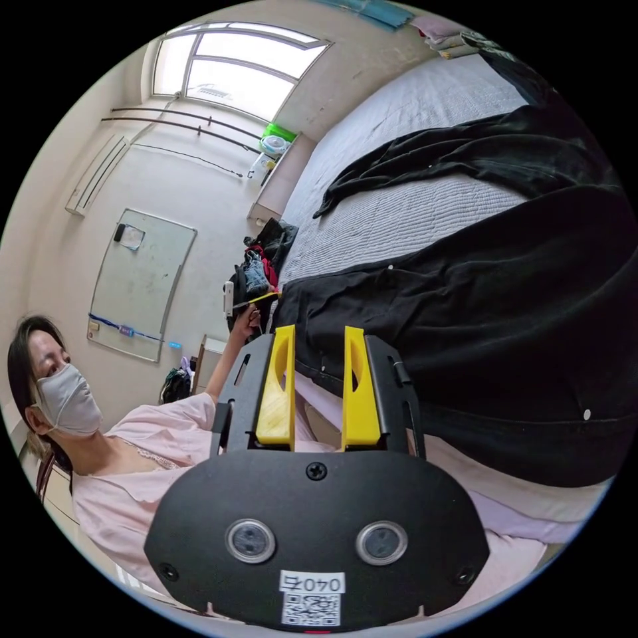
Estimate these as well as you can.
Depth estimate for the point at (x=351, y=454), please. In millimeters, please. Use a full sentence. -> The camera sees the point at (x=351, y=454) at a depth of 48 mm.
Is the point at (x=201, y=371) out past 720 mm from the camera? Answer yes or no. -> Yes.
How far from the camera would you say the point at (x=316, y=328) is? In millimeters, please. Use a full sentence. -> The camera's distance to the point at (x=316, y=328) comes out to 348 mm.
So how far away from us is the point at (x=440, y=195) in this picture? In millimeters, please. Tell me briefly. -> The depth of the point at (x=440, y=195) is 215 mm.
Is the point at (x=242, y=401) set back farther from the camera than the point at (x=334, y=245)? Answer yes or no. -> No.
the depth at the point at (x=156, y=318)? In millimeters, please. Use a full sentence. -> From the lens, the point at (x=156, y=318) is about 1214 mm away.
